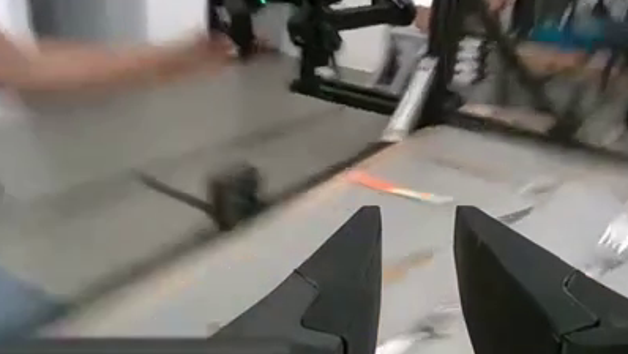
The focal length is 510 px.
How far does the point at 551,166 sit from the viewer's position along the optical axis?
23.12 inches

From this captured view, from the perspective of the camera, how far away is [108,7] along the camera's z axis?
10.968 ft

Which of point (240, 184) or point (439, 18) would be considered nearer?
point (240, 184)

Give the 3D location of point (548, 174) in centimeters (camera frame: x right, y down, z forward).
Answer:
(26.8, -0.2, 56.0)

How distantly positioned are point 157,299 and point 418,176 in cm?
30.1

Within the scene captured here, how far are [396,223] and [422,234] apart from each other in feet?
0.091

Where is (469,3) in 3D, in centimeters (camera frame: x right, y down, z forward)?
(22.1, -24.6, 70.0)

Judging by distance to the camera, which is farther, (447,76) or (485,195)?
(447,76)

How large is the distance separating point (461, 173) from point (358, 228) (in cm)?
49.0

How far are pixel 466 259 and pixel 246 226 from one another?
364mm

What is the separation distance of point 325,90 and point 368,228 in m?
0.739

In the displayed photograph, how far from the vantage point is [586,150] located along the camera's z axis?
64.0cm

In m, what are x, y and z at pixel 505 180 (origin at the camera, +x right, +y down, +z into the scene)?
(0.210, 0.005, 0.542)

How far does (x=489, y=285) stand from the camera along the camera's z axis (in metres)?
0.085

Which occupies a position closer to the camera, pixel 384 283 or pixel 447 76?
pixel 384 283

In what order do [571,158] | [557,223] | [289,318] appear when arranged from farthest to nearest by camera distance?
1. [571,158]
2. [557,223]
3. [289,318]

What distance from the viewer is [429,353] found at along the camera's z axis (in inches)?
12.21

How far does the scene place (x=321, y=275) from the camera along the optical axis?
0.075 metres

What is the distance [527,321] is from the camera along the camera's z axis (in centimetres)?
7.1

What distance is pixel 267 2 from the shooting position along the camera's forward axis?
756 mm

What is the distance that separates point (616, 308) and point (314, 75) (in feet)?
2.559

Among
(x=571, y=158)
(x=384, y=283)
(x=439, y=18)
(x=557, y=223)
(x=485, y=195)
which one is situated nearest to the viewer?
(x=384, y=283)

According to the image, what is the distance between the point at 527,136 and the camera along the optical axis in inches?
26.86
